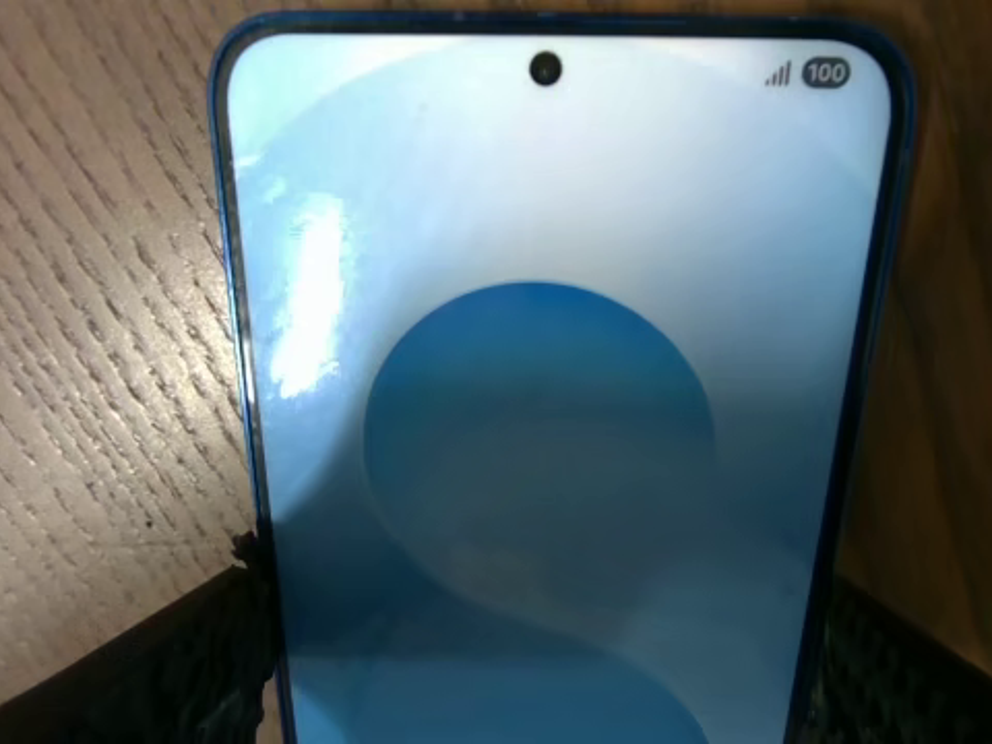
How far is it from the fingertips to the phone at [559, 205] (inches)? Just the number.

2.2

